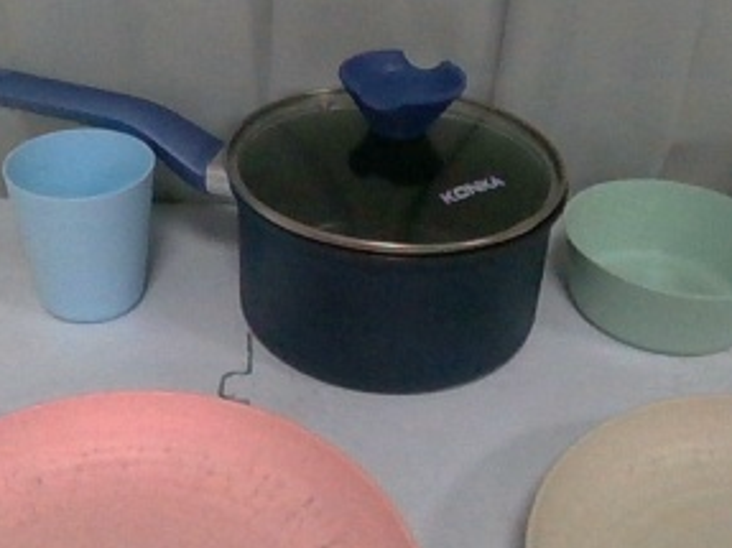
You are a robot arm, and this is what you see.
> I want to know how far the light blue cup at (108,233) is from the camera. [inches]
The estimated depth of the light blue cup at (108,233) from the camera is 20.0 in.
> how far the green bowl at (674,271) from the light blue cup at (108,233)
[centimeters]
Measured point to point, the green bowl at (674,271) and the light blue cup at (108,233) are 32.5 cm apart.
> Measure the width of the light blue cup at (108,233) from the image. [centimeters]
The width across the light blue cup at (108,233) works out to 6.5 cm.
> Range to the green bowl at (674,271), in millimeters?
The depth of the green bowl at (674,271) is 588 mm.
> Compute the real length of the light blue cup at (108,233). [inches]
The object referred to as the light blue cup at (108,233) is roughly 4.0 in long.
